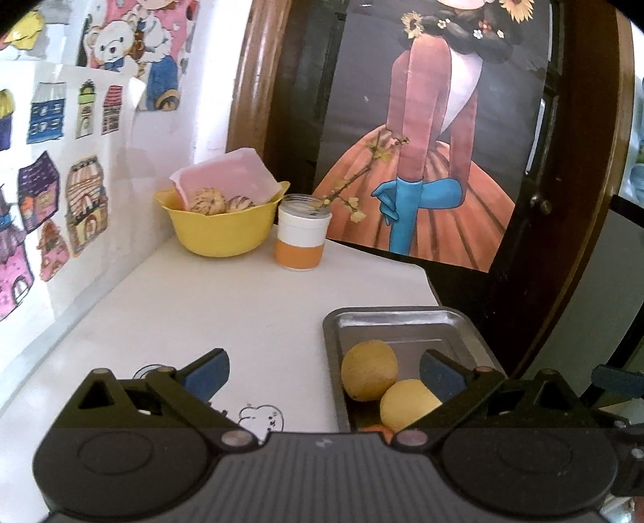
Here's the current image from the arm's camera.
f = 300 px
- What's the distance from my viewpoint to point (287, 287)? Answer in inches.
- Roughly 17.1 in
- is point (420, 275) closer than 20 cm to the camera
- No
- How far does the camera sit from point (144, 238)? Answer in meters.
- Roughly 0.412 m
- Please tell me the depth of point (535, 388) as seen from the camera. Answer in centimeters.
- Roughly 6.9 cm
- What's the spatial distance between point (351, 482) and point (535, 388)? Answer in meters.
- Roughly 0.064 m
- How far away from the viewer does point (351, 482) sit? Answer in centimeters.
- Roughly 4.5 cm
